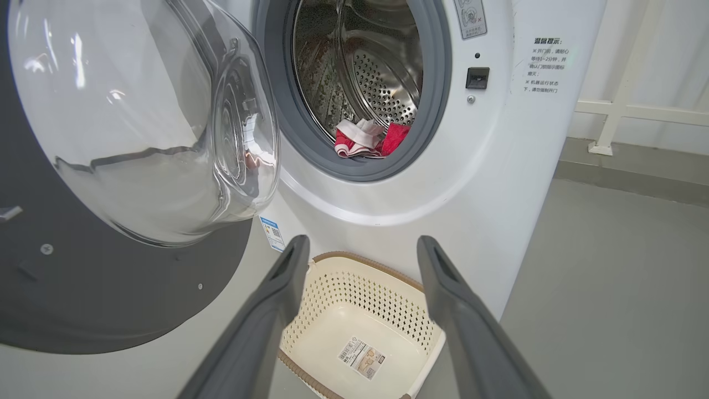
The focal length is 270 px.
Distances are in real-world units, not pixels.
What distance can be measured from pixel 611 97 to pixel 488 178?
2.996 ft

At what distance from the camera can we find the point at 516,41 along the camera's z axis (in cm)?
24.4

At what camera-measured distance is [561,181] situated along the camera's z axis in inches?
36.06

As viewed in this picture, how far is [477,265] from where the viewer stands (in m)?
0.399

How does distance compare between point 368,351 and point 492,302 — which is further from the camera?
point 368,351

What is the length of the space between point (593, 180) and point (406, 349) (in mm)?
842

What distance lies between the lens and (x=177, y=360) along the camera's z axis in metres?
0.530

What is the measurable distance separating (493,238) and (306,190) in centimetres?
35.3

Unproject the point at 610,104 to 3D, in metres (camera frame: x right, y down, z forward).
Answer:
(0.801, -0.298, 0.826)

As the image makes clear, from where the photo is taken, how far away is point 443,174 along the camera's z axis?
1.220ft

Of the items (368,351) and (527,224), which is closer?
(527,224)

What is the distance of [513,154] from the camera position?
0.967 ft

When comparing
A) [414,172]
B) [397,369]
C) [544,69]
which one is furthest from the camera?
[397,369]

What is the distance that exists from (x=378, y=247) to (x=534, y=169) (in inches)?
11.36

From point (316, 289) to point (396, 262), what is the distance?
0.602ft

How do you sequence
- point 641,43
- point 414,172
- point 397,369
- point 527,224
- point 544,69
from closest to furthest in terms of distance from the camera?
point 544,69
point 527,224
point 414,172
point 397,369
point 641,43

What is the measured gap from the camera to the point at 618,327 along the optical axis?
49.5 cm

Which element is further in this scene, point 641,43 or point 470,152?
point 641,43

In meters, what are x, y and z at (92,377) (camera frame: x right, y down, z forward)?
(-0.519, 0.352, 0.506)

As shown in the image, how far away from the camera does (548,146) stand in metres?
0.272

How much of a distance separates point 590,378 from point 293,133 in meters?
0.657

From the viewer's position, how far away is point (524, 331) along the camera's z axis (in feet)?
1.682

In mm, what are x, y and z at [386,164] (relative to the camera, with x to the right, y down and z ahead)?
(49, -53, 418)
